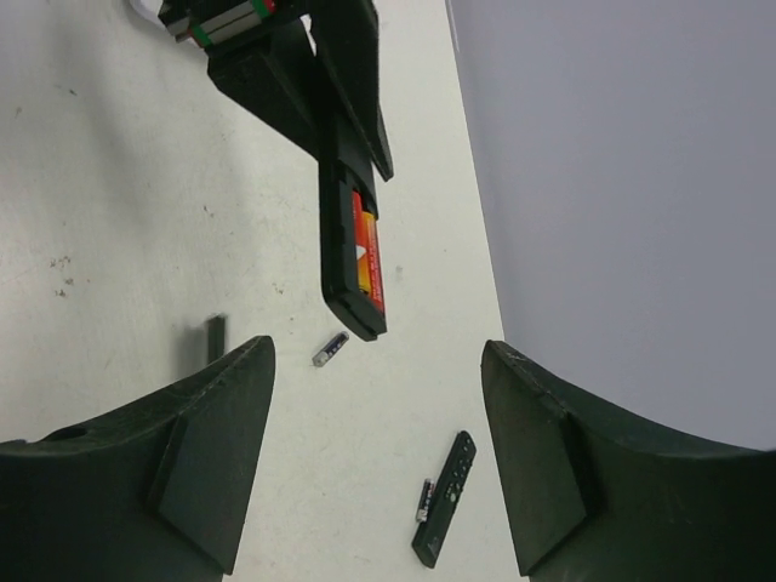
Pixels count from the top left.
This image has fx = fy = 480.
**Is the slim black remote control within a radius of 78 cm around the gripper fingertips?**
Yes.

